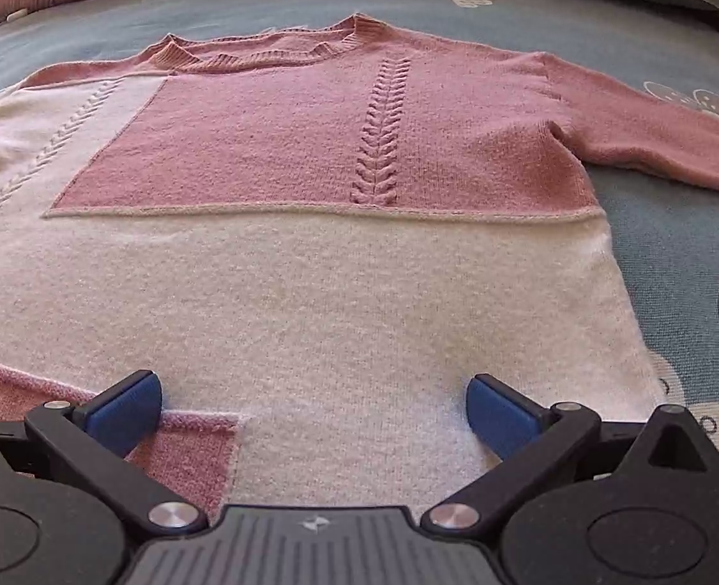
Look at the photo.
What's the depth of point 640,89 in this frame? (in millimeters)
About 340 mm

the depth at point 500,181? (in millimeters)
About 217 mm

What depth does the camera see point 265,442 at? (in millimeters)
About 135 mm

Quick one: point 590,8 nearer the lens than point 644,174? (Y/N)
N

